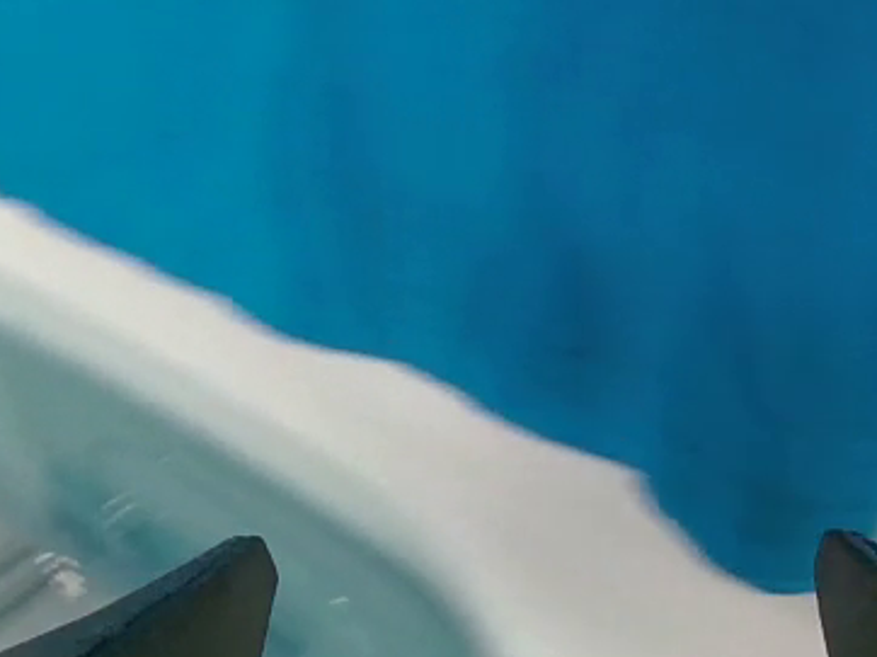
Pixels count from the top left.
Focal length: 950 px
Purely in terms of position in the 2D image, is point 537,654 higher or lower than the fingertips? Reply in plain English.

Point 537,654 is lower in the 2D image.

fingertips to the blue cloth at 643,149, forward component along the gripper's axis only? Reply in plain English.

The forward distance from the fingertips along the tool axis to the blue cloth at 643,149 is 65 millimetres.

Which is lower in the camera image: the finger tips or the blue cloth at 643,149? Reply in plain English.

In the camera image, the finger tips appear lower than the blue cloth at 643,149.

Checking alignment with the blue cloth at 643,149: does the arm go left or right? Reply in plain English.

To bring the tool in line with the blue cloth at 643,149, nudge it right.

